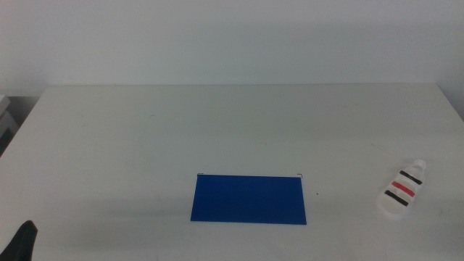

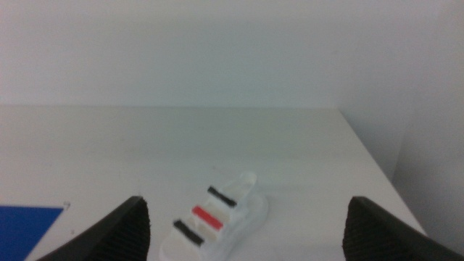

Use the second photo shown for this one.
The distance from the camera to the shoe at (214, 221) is 12.3 inches.
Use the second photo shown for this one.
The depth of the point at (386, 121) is 26.3 inches.
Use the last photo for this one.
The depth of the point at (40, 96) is 25.1 inches.
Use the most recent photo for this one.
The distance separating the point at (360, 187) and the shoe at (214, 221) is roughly 8.4 inches.
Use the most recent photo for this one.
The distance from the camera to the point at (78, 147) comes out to 19.7 inches.
